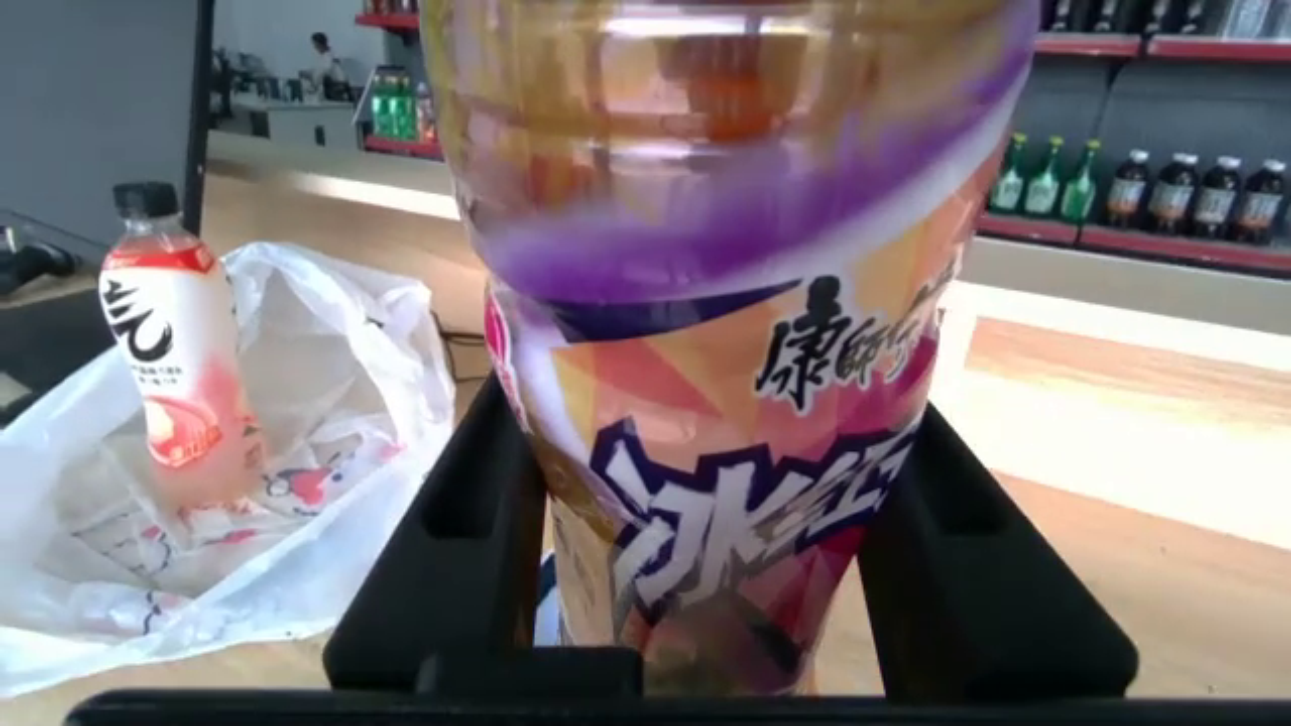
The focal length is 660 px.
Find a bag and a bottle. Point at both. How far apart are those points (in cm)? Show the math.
Bag: at (142, 583), depth ≈ 37.4 cm
Bottle: at (164, 283), depth ≈ 37.7 cm
Difference in the image plane ≈ 17.3 cm
Depth difference = 37.7 - 37.4 = 0.3 cm
Total distance = √(difference in the image plane² + depth difference²) = √(17.3² + 0.3²) = 17.3 cm
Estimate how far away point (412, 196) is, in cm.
58.1
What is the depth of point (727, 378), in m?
0.07
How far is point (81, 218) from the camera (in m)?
0.64
